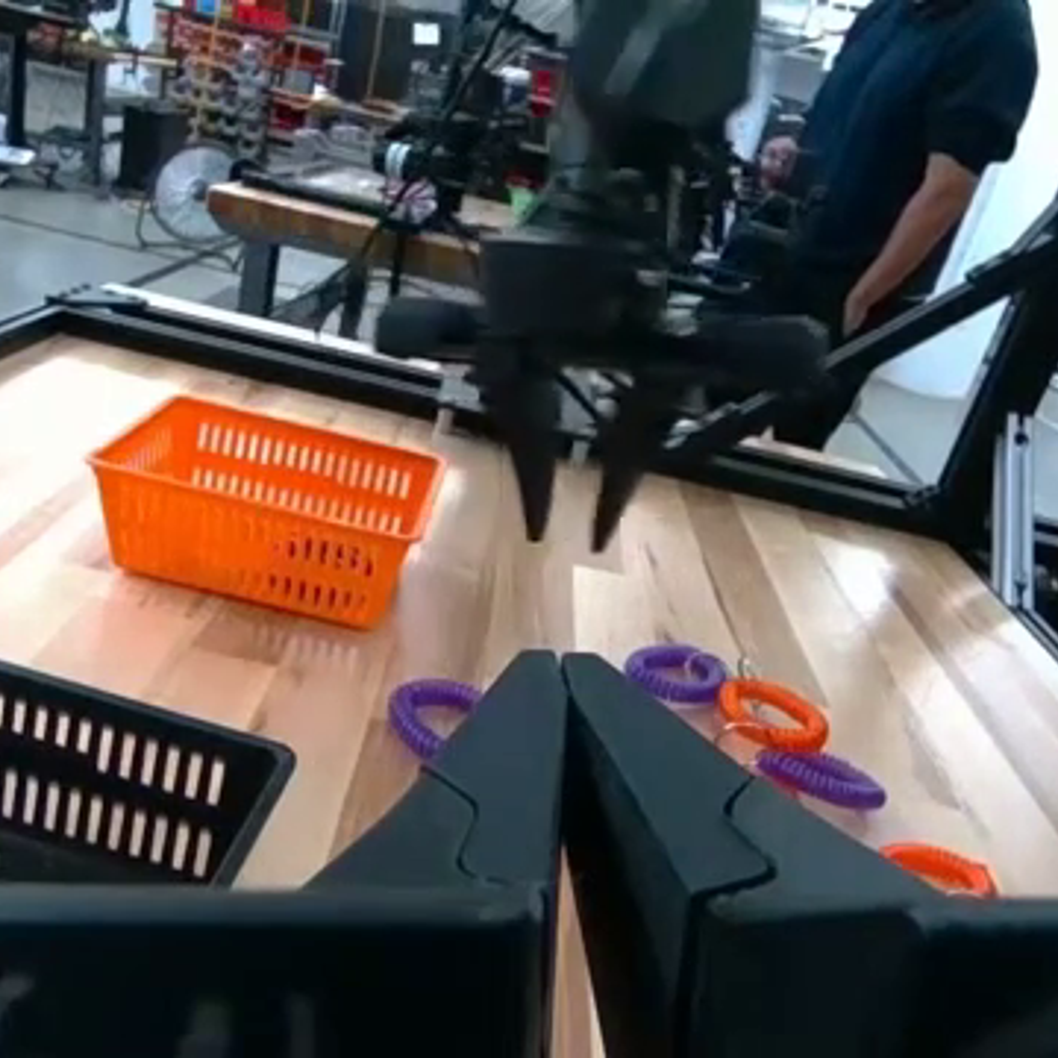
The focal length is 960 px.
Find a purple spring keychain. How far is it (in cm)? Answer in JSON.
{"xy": [671, 671], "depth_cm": 48.1}
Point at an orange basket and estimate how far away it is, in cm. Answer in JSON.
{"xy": [265, 509], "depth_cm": 41.8}
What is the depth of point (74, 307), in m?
0.761
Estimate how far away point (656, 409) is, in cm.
39.2
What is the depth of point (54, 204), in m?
4.187
